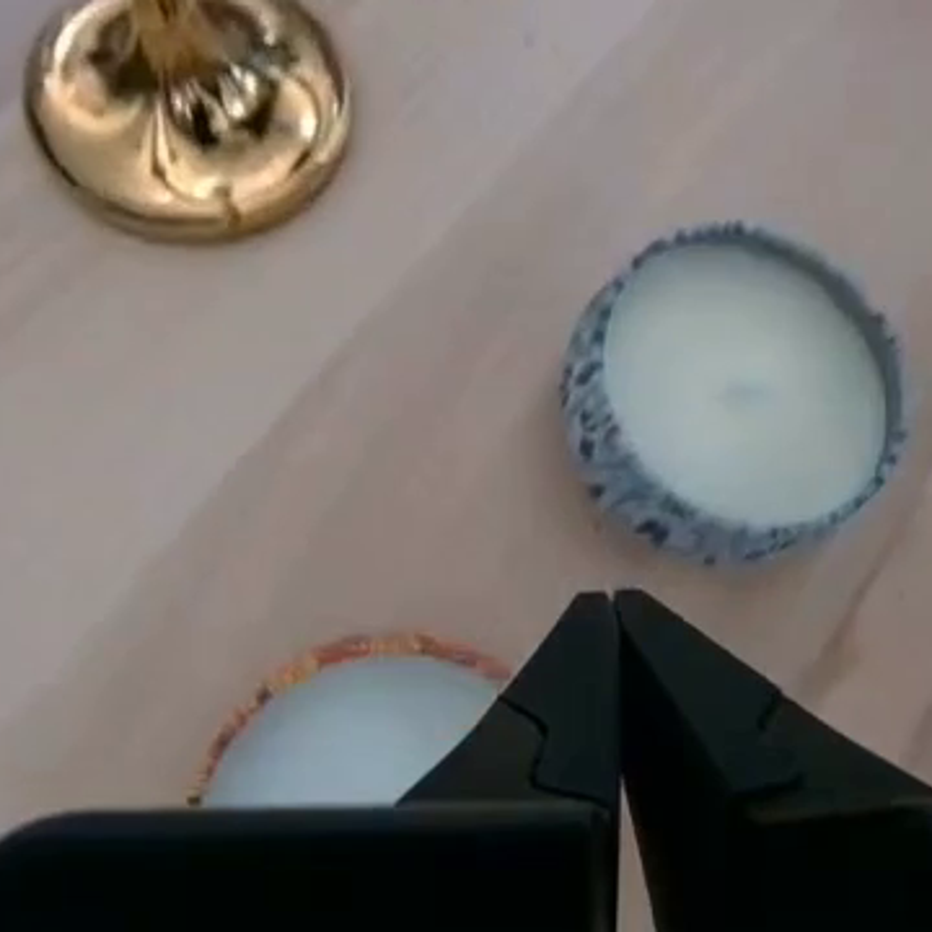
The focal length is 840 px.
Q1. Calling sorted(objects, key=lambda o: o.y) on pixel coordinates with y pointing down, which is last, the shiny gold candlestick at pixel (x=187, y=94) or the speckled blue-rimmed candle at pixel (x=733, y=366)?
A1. the speckled blue-rimmed candle

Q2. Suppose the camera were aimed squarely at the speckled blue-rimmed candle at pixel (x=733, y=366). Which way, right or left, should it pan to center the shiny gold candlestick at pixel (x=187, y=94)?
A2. left

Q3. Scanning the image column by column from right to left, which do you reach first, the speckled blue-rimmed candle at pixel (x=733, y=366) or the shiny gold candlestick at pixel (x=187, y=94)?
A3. the speckled blue-rimmed candle

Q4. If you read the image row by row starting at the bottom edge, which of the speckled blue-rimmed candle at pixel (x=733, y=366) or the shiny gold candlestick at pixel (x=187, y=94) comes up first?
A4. the speckled blue-rimmed candle

